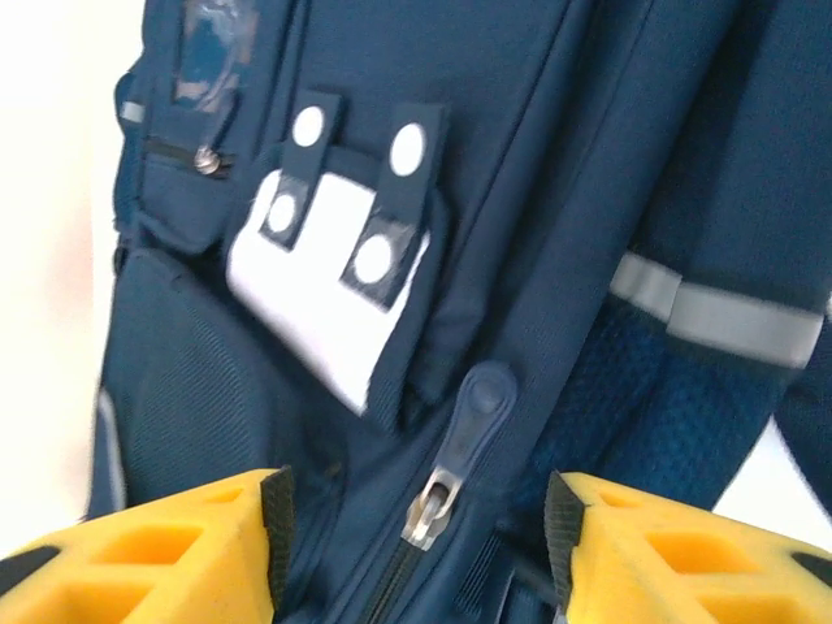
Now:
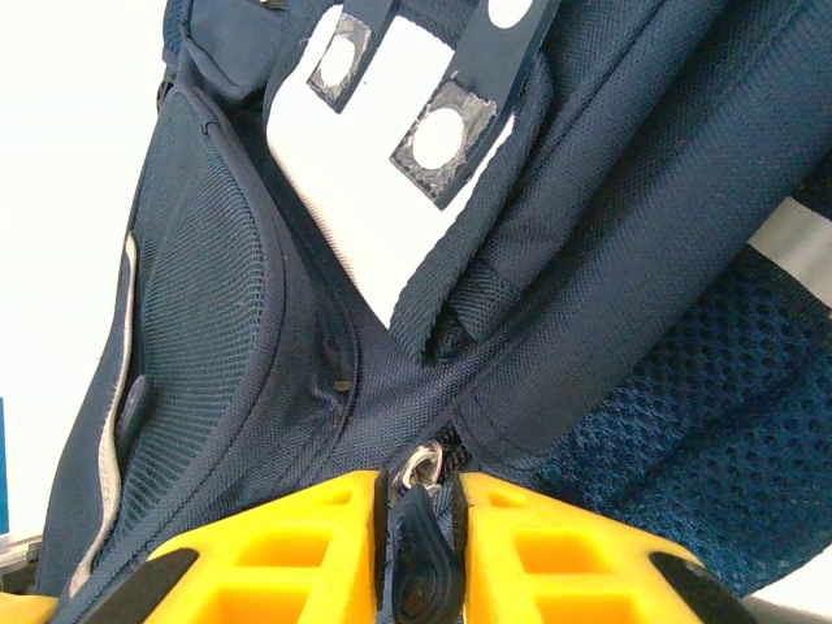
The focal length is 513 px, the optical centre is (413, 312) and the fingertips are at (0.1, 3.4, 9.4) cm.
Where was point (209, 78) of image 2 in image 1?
[167, 240]
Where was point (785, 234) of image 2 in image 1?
[631, 281]
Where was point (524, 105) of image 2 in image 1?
[433, 226]
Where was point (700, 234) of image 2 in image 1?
[575, 291]
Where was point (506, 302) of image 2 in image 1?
[452, 370]
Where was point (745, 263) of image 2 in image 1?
[613, 306]
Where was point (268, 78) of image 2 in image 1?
[224, 233]
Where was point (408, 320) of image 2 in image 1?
[379, 400]
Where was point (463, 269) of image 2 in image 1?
[413, 352]
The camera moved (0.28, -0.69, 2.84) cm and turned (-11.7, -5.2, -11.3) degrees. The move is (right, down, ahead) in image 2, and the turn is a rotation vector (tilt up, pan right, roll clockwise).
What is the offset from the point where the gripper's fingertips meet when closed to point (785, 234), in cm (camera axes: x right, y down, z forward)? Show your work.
Match in image 1: (631, 281)
Lens distortion: small
With the camera's turn undone = (631, 281) rotated by (11.7, 5.2, 11.3) degrees = (707, 222)
Shift in x = 707 − 785 = -78 px
Pixels from centre = 707 − 413 = 294 px
Depth = (focal length × move right − pixels from centre × move ahead) ÷ shift = (513 × 0.28 − 294 × 2.84) ÷ (-78) = (143.64 − 834.96) ÷ (-78) = -691.32 ÷ (-78) = 8.9 cm
Right of the camera = (x − centre x) × depth ÷ focal length = (785 − 413) × 8.9 ÷ 513 = 6.5 cm
Down from the camera = (y − centre y) × depth ÷ focal length = (234 − 312) × 8.9 ÷ 513 = -1.4 cm
From the fingertips = (right, down, depth) − fingertips = (6.5, -1.4, 8.9) − (0.1, 3.4, 9.4) = (6.4, -4.8, -0.5) cm
Is that point where the fingertips would close? no
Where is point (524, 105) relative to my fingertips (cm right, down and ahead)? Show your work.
Match in image 1: (433, 226)
Lens distortion: small
With the camera's turn undone = (433, 226) rotated by (11.7, 5.2, 11.3) degrees = (511, 123)
Shift in y = 123 − 105 = 18 px
Pixels from centre = 123 − 312 = -189 px
Depth = (focal length × move down − pixels from centre × move ahead) ÷ shift = (513 × (-0.69) − (-189) × 2.84) ÷ 18 = (-353.97 − (-536.76)) ÷ 18 = 182.79 ÷ 18 = 10.2 cm
Right of the camera = (x − centre x) × depth ÷ focal length = (524 − 413) × 10.2 ÷ 513 = 2.2 cm
Down from the camera = (y − centre y) × depth ÷ focal length = (105 − 312) × 10.2 ÷ 513 = -4.1 cm
From the fingertips = (right, down, depth) − fingertips = (2.2, -4.1, 10.2) − (0.1, 3.4, 9.4) = (2.1, -7.5, 0.8) cm
Is that point where the fingertips would close? no
